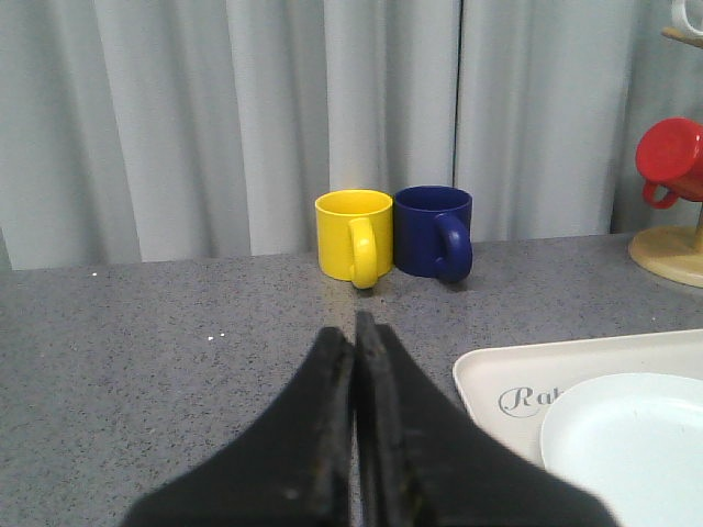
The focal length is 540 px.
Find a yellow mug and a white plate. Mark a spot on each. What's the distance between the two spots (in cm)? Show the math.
Yellow mug: at (355, 219), depth ≈ 56.9 cm
White plate: at (623, 434), depth ≈ 37.4 cm
Gap across the image ≈ 24.1 cm
Depth gap = 56.9 − 37.4 = 19.5 cm
Total distance = √(gap across the image² + depth gap²) = √(24.1² + 19.5²) = 31.0 cm
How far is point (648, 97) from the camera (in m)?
0.639
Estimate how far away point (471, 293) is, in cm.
56.7
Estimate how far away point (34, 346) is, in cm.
51.0
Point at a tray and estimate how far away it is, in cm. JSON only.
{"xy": [509, 387], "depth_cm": 42.4}
